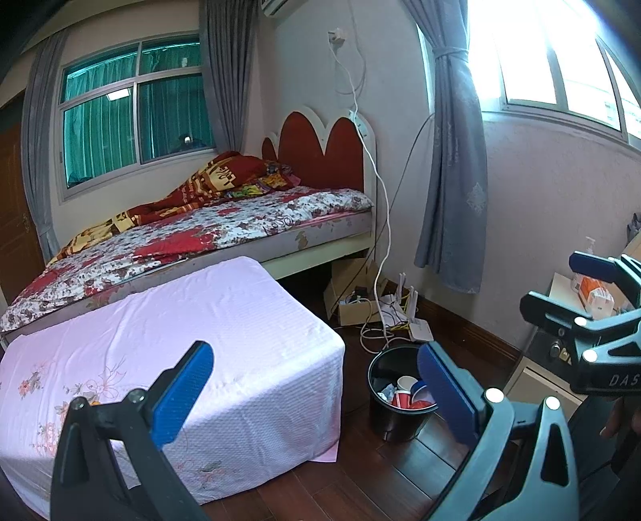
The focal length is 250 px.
In camera coordinates, the spot at pixel (174, 454) has a depth of 290 mm.
The depth of the spot at pixel (444, 277) is 824 mm.
Along the camera's viewing axis, the spot at pixel (265, 237) is 927 mm out.
